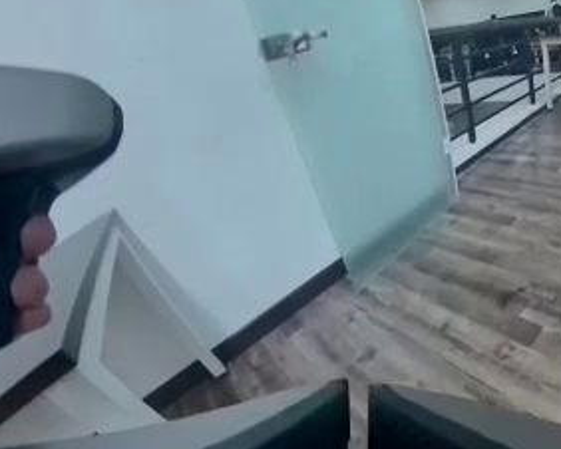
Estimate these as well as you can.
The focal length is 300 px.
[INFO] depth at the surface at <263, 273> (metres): 1.36
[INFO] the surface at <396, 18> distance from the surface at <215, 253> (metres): 1.39
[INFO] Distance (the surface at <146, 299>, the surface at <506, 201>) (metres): 1.95
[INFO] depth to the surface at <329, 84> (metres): 1.15
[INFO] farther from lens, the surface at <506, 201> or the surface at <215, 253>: surface at <506, 201>
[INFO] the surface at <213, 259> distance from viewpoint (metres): 1.24
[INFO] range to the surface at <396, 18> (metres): 1.25
